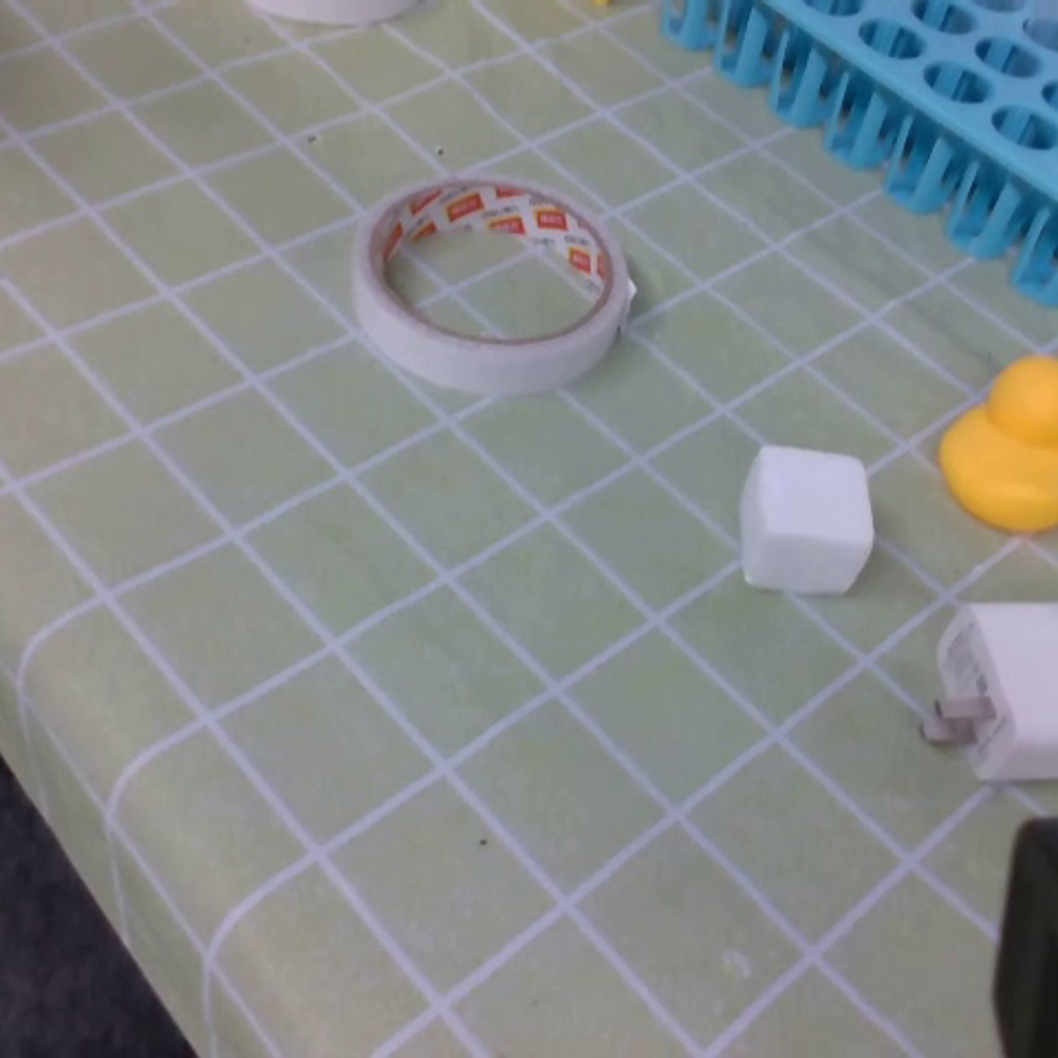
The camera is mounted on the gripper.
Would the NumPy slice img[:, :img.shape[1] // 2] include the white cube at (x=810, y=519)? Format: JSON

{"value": "no"}

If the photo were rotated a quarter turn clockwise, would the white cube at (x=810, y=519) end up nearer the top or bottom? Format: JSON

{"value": "bottom"}

